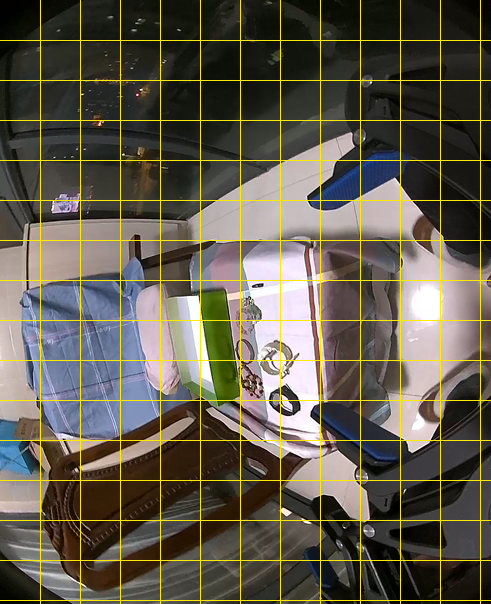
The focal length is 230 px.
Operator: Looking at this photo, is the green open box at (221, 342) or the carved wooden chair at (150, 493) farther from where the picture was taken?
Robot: the green open box
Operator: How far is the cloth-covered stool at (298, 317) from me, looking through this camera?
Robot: 39.1 centimeters
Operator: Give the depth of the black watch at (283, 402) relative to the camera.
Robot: 44.7 centimeters
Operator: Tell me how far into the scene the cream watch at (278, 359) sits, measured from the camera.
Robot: 44.2 centimeters
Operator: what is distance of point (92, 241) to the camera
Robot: 109.6 centimeters
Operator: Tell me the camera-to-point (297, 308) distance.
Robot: 39.0 centimeters
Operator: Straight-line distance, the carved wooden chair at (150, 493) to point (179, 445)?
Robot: 16.2 centimeters
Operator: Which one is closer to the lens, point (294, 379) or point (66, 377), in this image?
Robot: point (294, 379)
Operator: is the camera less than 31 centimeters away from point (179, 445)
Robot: no
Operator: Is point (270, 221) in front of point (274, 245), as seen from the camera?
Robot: no
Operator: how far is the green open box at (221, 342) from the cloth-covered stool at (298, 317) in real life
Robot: 21.1 centimeters
